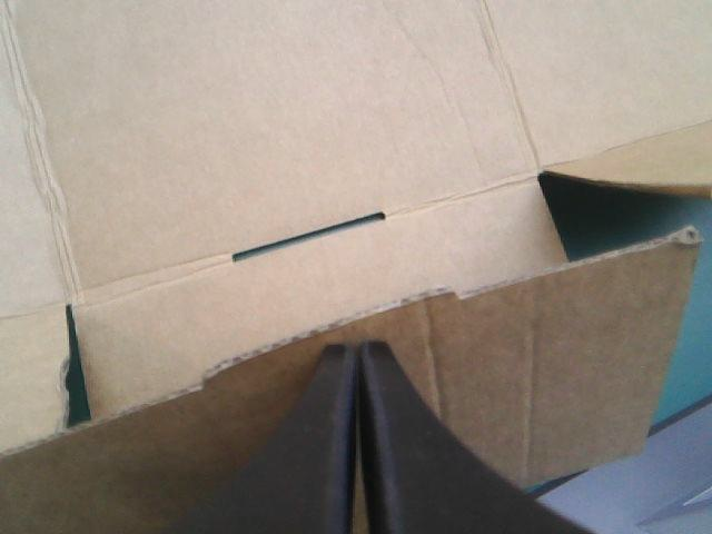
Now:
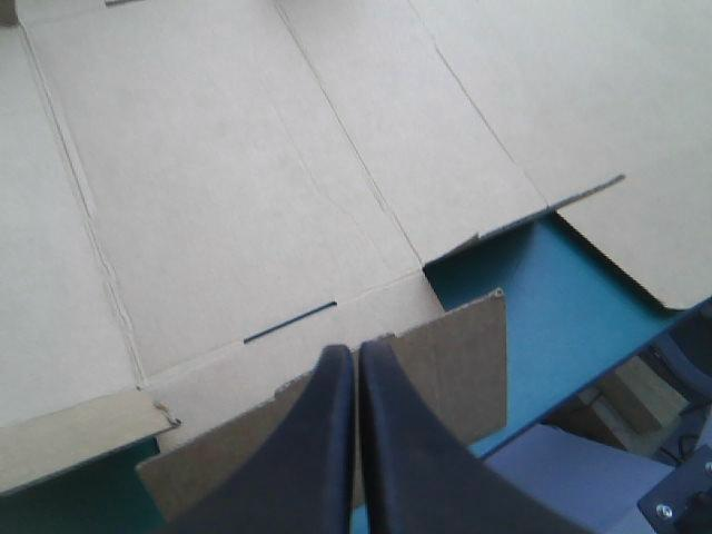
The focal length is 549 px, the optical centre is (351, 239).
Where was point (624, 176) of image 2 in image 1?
out of view
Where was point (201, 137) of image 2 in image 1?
out of view
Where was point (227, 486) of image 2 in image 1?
on the gripper
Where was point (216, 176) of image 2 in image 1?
out of view
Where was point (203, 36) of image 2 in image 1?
out of view
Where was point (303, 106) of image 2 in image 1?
out of view
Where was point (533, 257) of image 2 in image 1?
out of view
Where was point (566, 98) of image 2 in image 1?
out of view
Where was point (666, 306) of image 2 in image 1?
out of view
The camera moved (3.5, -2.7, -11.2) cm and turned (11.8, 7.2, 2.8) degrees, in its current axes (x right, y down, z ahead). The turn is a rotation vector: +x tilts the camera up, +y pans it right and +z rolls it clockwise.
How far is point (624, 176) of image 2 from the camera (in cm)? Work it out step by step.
In image 1: out of view, so can't triangulate
Depth by eye ~ 42.1 cm
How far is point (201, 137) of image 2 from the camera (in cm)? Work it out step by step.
In image 1: out of view, so can't triangulate
Depth by eye ~ 37.9 cm
